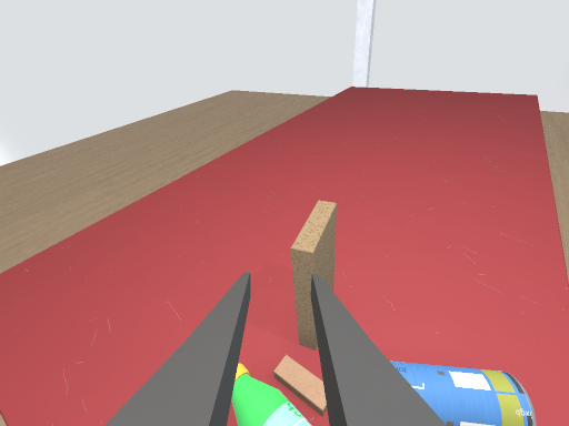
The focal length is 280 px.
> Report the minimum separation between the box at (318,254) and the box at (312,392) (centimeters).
2.4
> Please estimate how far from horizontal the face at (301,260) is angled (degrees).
90
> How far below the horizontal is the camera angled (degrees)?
35
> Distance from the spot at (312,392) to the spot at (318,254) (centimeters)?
14.4
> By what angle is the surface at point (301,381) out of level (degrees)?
0
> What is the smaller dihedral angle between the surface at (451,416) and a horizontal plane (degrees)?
53
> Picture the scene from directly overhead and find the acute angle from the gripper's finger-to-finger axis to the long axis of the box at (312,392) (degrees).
38
